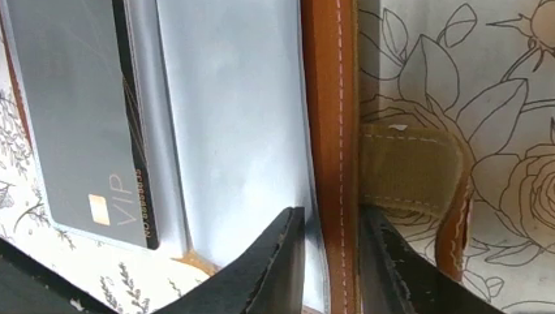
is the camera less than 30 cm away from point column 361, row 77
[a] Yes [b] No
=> [a] Yes
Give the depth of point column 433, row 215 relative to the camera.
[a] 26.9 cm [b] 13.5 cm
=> [b] 13.5 cm
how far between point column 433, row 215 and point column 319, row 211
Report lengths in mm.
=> 31 mm.
